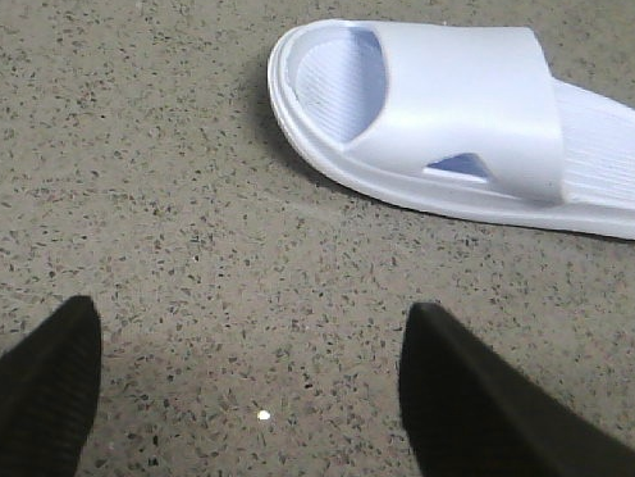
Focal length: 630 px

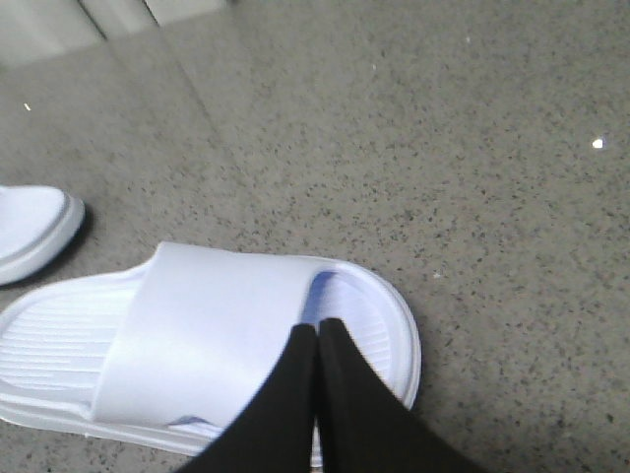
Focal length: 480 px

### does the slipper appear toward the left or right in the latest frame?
left

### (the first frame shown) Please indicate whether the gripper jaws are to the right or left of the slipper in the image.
left

